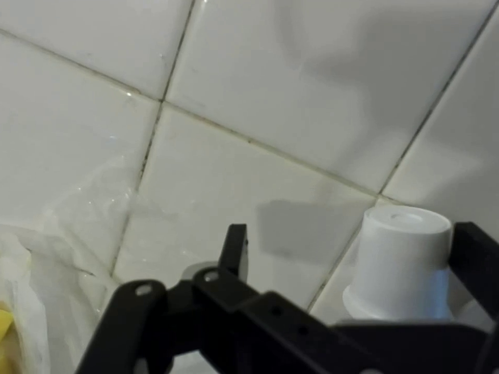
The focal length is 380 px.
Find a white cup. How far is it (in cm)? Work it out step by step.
Pixel: (401, 265)
Endpoints: (355, 261), (447, 262)
Span in the image = √((447 - 355)² + (262 - 261)²) = 92 px
Physical span ≈ 3.8 cm
Depth = focal length × physical span / span in the image = 380 × 3.8 / 92 = 15.7 cm
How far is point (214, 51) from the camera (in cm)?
16.1
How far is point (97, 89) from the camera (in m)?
0.17
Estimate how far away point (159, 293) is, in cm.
10.7
